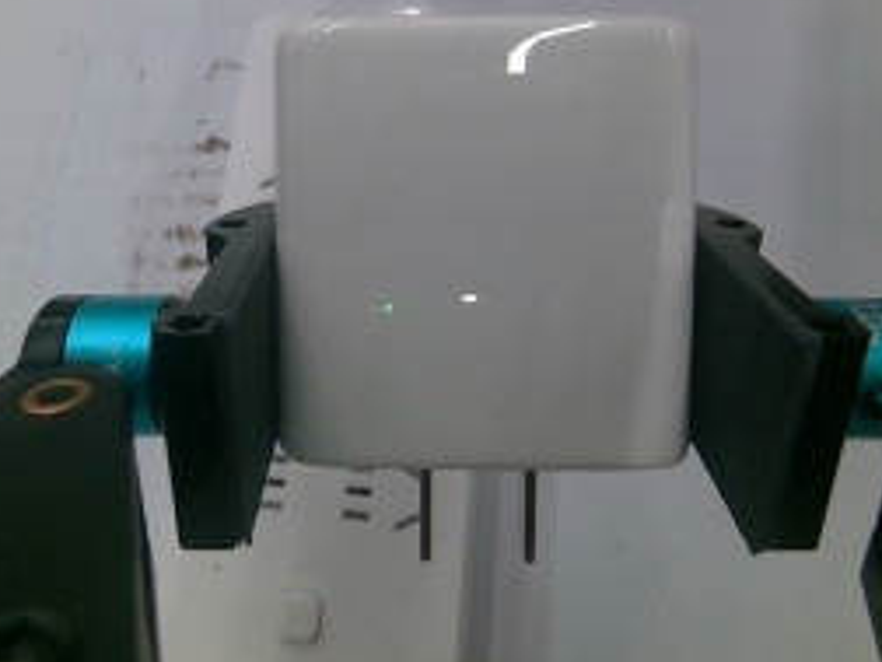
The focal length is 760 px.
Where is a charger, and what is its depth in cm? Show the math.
Position in the image: (477, 243)
Edge pixels: (484, 19), (484, 467)
Apparent size = 467 − 19 = 448 px
Real size ≈ 5.2 cm
Distance from the camera = focal length × real size ÷ apparent size = 760 × 5.2 ÷ 448 = 8.8 cm
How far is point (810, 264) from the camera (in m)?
0.233
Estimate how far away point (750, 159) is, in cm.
24.6
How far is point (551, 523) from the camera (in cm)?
22.2
